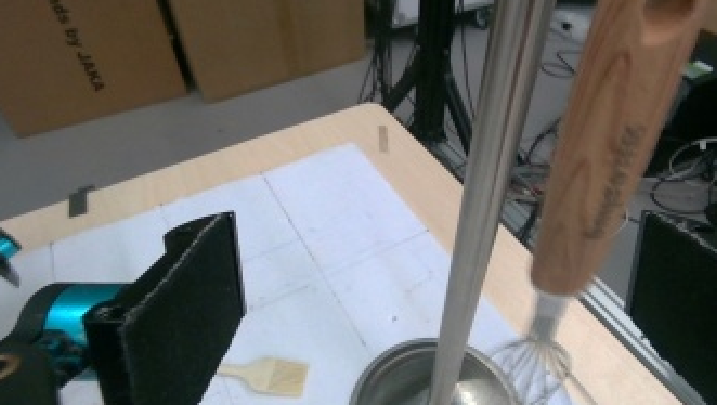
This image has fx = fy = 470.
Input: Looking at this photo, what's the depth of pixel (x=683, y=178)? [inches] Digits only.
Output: 57.7
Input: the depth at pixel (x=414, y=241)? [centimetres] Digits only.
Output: 52.6
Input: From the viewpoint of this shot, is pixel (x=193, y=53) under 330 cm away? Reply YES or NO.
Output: YES.
